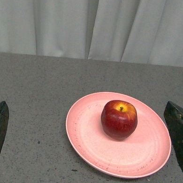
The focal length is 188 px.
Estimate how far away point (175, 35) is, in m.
0.65
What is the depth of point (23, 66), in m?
0.65
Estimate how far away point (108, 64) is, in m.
0.70
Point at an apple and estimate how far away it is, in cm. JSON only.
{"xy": [119, 119], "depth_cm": 37.4}
